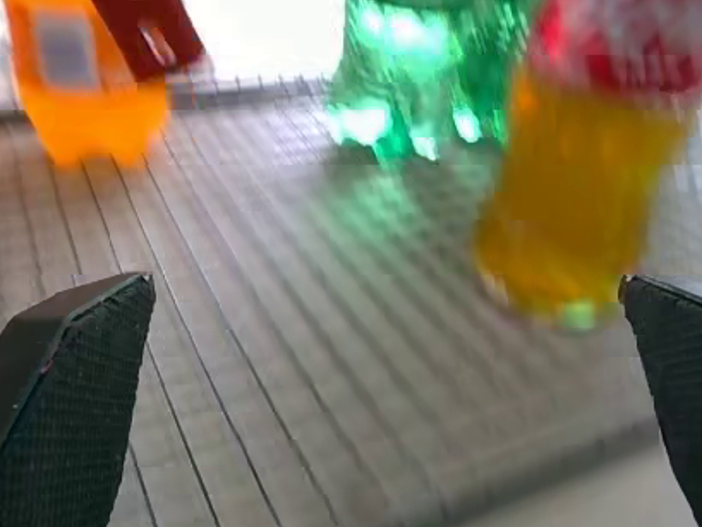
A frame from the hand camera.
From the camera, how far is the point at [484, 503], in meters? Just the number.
0.164

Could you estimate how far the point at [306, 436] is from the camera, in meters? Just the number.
0.174

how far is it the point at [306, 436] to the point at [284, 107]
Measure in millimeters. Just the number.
222

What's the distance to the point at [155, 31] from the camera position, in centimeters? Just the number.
24.3

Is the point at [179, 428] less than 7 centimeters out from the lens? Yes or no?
No.

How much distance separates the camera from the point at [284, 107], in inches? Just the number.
14.0

